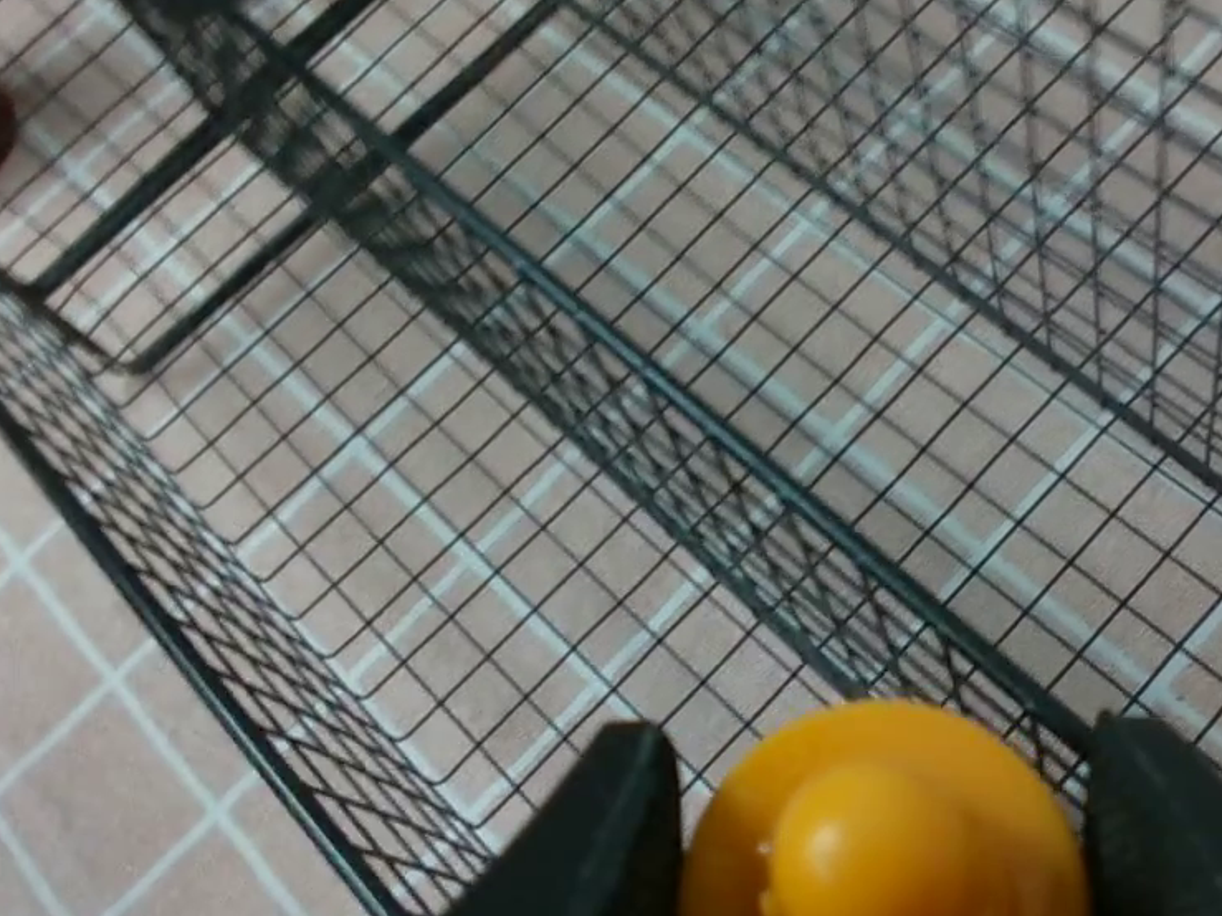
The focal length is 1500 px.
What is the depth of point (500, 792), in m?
0.336
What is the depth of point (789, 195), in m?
0.386
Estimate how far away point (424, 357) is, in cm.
39.3
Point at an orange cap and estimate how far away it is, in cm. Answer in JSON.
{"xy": [887, 887], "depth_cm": 8.9}
